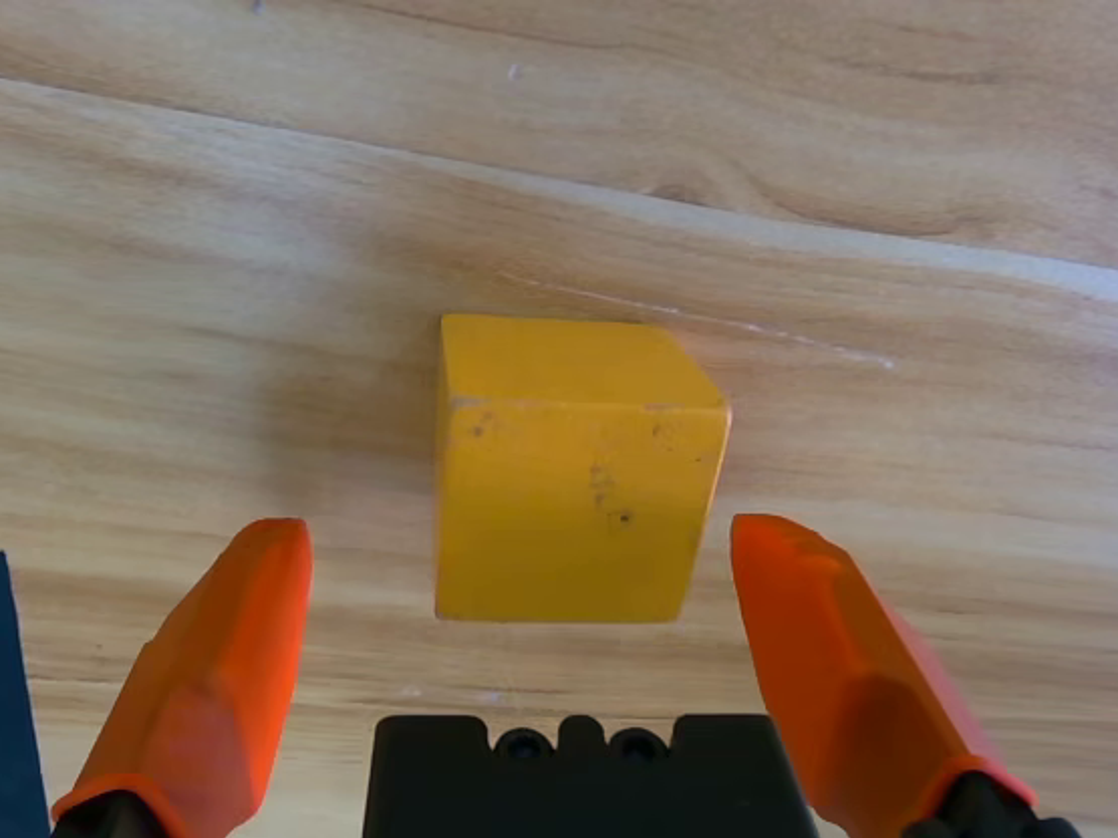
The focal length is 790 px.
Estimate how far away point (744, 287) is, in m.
0.141
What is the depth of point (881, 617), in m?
0.110
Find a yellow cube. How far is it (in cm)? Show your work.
Position in the image: (573, 470)
Opposite edges: (437, 467), (719, 470)
Apparent span = sqrt((719 - 437)^2 + (470 - 467)^2) = 282 px
Physical span: about 4.0 cm
Distance from the camera = focal length * physical span / apparent span = 790 * 4.0 / 282 = 11.2 cm
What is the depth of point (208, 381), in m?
0.142
